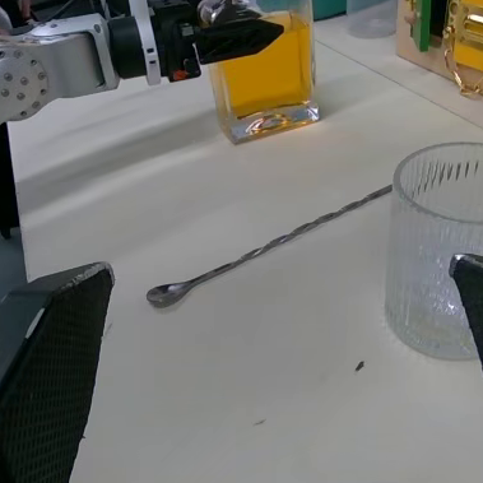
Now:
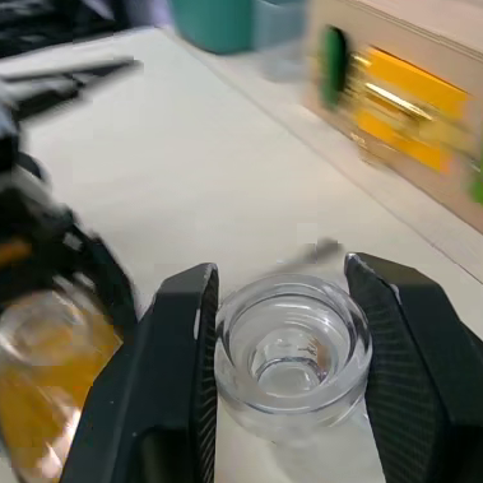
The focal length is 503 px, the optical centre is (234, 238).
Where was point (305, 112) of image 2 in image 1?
[399, 61]
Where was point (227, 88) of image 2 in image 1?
[320, 46]
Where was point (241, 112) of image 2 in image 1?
[335, 64]
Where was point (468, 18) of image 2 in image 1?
out of view
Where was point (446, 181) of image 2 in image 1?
out of view
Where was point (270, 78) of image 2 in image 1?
[362, 35]
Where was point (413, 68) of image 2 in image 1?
out of view
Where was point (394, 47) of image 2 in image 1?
out of view
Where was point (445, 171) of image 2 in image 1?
out of view
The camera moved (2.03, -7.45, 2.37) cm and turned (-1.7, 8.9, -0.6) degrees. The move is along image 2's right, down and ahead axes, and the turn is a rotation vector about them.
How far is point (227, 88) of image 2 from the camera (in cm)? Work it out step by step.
Match in image 1: (320, 46)
Lens distortion: small
Corrected for the turn = (320, 46) rotated by (1.7, -8.9, 0.6) degrees = (244, 32)
Shift in y = 32 − 88 = -56 px
Pixels from centre = 32 − 238 = -206 px
Depth = (focal length × move down − pixels from centre × move ahead) / shift = (503 × (-7.45) − (-206) × 2.37) / (-56) = (-3747.35 − (-488.22)) / (-56) = -3259.13 / (-56) = 58.2 cm
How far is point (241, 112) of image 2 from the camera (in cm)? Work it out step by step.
Match in image 1: (335, 64)
Lens distortion: small
Corrected for the turn = (335, 64) rotated by (1.7, -8.9, 0.6) degrees = (258, 51)
Shift in y = 51 − 112 = -61 px
Pixels from centre = 51 − 238 = -187 px
Depth = (focal length × move down − pixels from centre × move ahead) / shift = (503 × (-7.45) − (-187) × 2.37) / (-61) = (-3747.35 − (-443.19)) / (-61) = -3304.16 / (-61) = 54.2 cm
